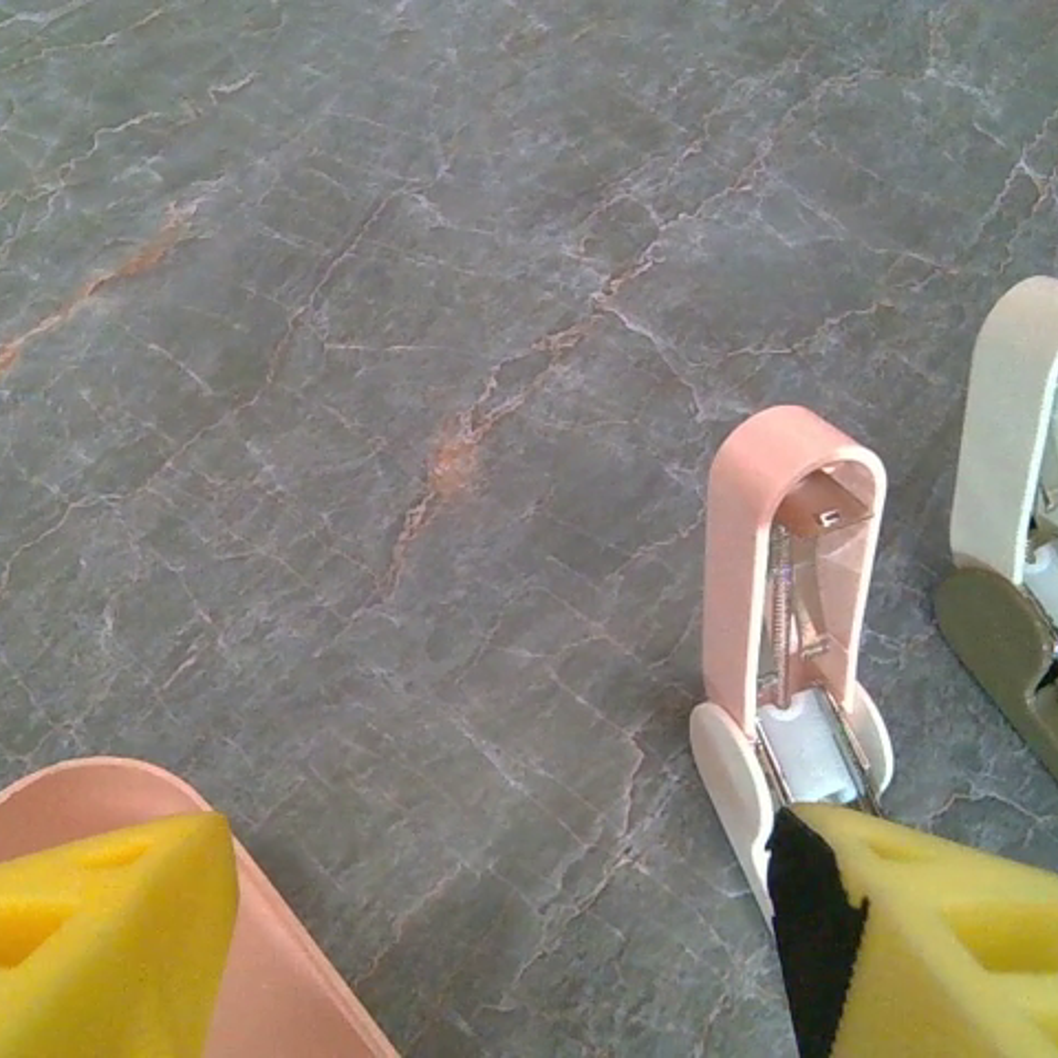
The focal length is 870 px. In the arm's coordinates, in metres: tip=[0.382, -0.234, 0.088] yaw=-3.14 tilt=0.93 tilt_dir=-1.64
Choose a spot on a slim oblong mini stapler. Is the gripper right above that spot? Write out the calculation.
Slim oblong mini stapler: pixel (792, 596)
Where the gripper would land: (470, 905)
Offset right in the picture: about 0.053 m
Offset up in the picture: about 0.046 m
Picture right, in the arm's axes = (cos(yaw), sin(yaw)) = (cos(-3.14), sin(-3.14)) = (-1.000, -0.002)
Picture up, in the arm's axes = (-sin(yaw), cos(yaw)) = (0.002, -1.000)
Move = offset right * picture right + offset up * picture up = 0.053 * (-1.000, -0.002) + 0.046 * (0.002, -1.000) = (-0.053, -0.046) m
New position = tip + move = (0.382, -0.234) + (-0.053, -0.046) = (0.329, -0.280) m
Length of the move = sqrt((-0.053)^2 + (-0.046)^2) = 0.070 m
Lined up (within 0.02 m)? 0.070 >= 0.02, so no
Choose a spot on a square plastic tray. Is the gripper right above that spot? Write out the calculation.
Square plastic tray: pixel (292, 981)
Where the gripper would land: (470, 905)
Offset right in the picture: about -0.031 m
Offset up in the picture: about -0.013 m
Picture right, in the arm's axes = (cos(yaw), sin(yaw)) = (cos(-3.14), sin(-3.14)) = (-1.000, -0.002)
Picture up, in the arm's axes = (-sin(yaw), cos(yaw)) = (0.002, -1.000)
Move = offset right * picture right + offset up * picture up = -0.031 * (-1.000, -0.002) + (-0.013) * (0.002, -1.000) = (0.031, 0.013) m
New position = tip + move = (0.382, -0.234) + (0.031, 0.013) = (0.413, -0.221) m
Length of the move = sqrt(0.031^2 + 0.013^2) = 0.034 m
Lined up (within 0.02 m)? 0.034 >= 0.02, so no
